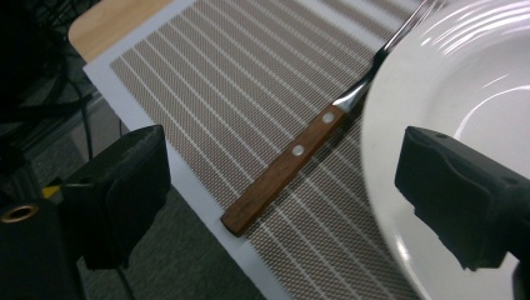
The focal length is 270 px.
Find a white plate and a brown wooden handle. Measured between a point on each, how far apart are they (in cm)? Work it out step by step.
White plate: pixel (451, 85), depth ≈ 16.2 cm
Brown wooden handle: pixel (248, 209), depth ≈ 16.3 cm
Offset across the image ≈ 14.3 cm
Depth offset = 16.3 − 16.2 = 0.1 cm
Distance = √(offset across the image² + depth offset²) = √(14.3² + 0.1²) = 14.3 cm
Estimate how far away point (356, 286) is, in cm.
14.4
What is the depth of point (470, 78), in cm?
16.5
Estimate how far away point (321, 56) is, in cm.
21.0
